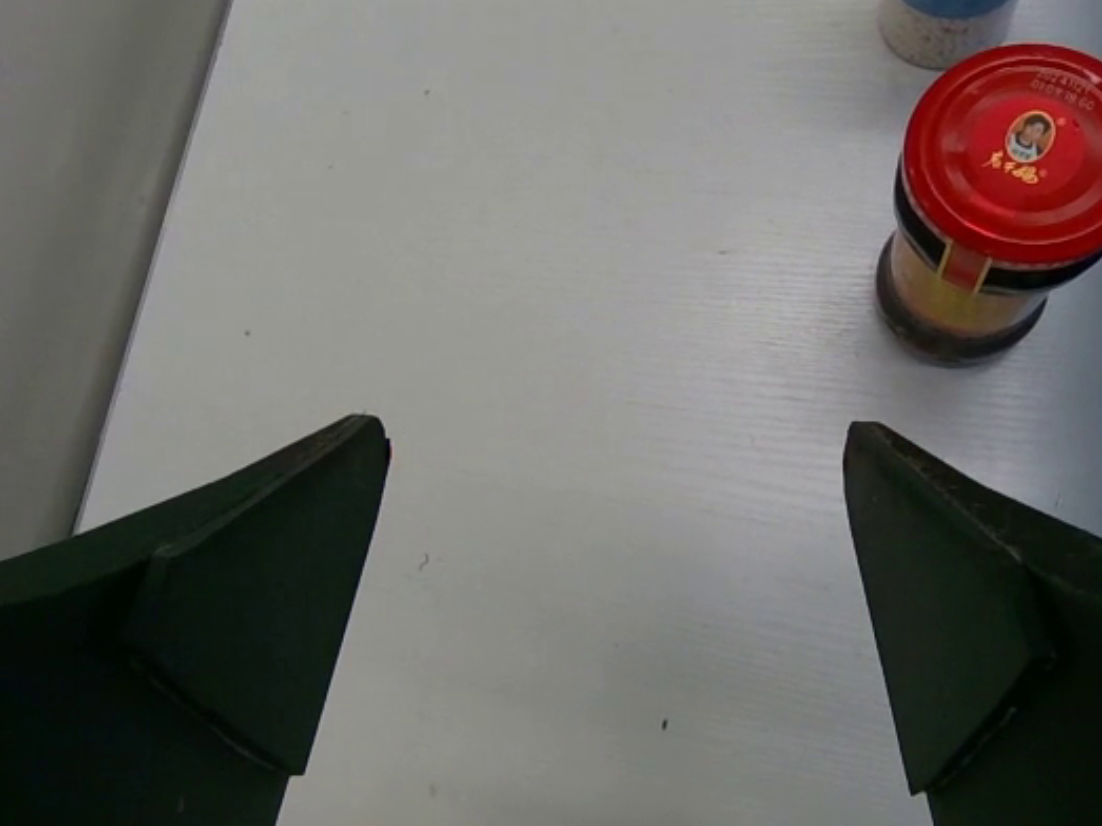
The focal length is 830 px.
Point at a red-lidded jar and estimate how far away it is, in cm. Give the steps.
Pixel: (1031, 146)
Endpoints: (915, 114), (1078, 273)
Size in the image = sqrt((1078 - 915)^2 + (273 - 114)^2) = 228 px
Real size: about 6.2 cm
Depth = focal length * real size / size in the image = 830 * 6.2 / 228 = 22.6 cm
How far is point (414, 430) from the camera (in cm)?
38.7
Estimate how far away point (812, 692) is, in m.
0.326
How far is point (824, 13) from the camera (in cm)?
39.6
